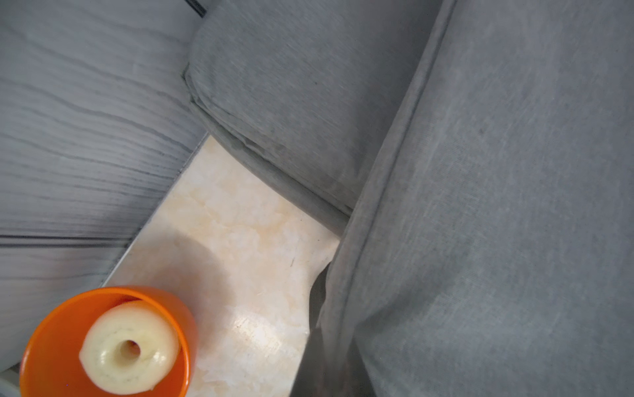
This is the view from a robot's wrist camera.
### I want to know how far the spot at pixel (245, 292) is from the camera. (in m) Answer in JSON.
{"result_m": 0.219}

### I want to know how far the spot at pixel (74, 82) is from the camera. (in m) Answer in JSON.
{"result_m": 0.128}

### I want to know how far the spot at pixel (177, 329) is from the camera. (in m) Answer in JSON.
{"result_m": 0.167}

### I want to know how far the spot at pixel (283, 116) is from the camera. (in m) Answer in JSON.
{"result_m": 0.142}

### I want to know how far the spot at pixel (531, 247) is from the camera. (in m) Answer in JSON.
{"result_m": 0.095}

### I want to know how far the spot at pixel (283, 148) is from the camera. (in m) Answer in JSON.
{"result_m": 0.145}

